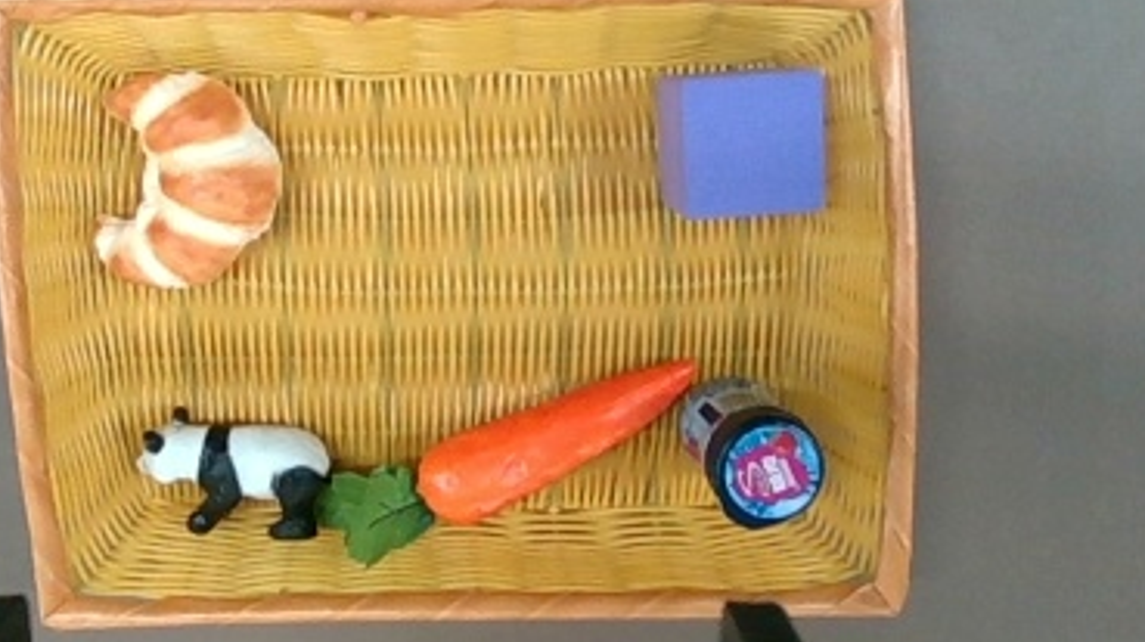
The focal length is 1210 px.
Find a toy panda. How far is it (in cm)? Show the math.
Pixel: (237, 463)
Edges: (142, 464), (320, 491)
Size in the image = √((320 − 142)² + (491 − 464)²) = 180 px
True size ≈ 8.7 cm
Depth = focal length × true size / size in the image = 1210 × 8.7 / 180 = 58.5 cm
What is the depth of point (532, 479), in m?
0.57
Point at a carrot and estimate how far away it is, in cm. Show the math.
Pixel: (519, 454)
Edges: (425, 498), (694, 363)
Size in the image = √((694 − 425)² + (498 − 363)²) = 301 px
True size ≈ 14.4 cm
Depth = focal length × true size / size in the image = 1210 × 14.4 / 301 = 57.9 cm
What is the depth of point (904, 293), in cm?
53.0
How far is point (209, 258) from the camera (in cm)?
55.2
